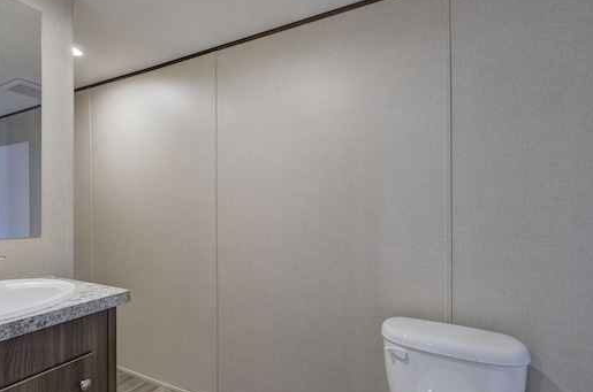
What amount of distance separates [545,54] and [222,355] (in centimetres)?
226

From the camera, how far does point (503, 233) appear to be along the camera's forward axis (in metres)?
1.40

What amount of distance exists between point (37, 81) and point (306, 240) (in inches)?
59.2

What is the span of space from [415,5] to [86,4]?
1.65 m

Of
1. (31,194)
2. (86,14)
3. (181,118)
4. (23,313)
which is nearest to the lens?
(23,313)

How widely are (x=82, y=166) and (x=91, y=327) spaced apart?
2.08 metres

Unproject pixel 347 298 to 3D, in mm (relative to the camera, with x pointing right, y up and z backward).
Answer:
(261, -542, -1660)

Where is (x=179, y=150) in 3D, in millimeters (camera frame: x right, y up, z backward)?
(-832, 321, -2174)

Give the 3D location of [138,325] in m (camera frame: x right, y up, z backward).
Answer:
(-1.22, -1.01, -2.30)

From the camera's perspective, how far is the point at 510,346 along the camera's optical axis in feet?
3.86

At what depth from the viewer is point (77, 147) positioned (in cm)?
263

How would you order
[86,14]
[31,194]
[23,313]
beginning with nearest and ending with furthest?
1. [23,313]
2. [31,194]
3. [86,14]

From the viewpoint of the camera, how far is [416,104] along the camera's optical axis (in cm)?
157

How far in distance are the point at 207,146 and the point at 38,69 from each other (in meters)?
0.94

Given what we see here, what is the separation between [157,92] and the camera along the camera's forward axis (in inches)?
90.0

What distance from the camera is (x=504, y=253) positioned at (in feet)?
4.58

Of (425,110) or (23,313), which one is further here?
(425,110)

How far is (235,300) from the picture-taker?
1.94 m

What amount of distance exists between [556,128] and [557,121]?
3 centimetres

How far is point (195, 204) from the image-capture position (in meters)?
2.10

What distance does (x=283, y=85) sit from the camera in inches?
73.4

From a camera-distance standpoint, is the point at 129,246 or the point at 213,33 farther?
the point at 129,246
